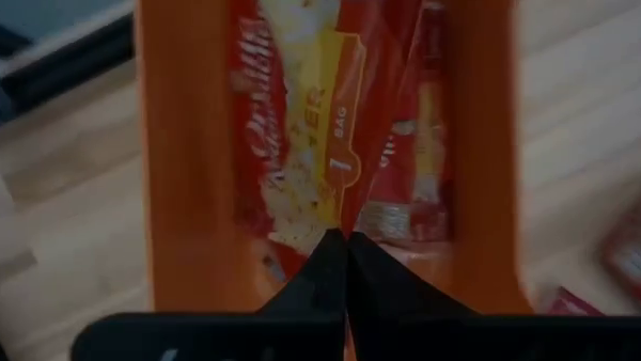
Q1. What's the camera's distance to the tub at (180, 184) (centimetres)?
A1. Somewhere near 17.3 centimetres.

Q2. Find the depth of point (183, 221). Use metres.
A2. It's about 0.174 metres away.

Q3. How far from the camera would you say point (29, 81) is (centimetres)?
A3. 24.2 centimetres.

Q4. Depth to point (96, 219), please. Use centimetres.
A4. That's 24.5 centimetres.

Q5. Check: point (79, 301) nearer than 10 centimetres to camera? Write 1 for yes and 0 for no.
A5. 0

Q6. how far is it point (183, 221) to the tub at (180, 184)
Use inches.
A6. Just about 0.8 inches.

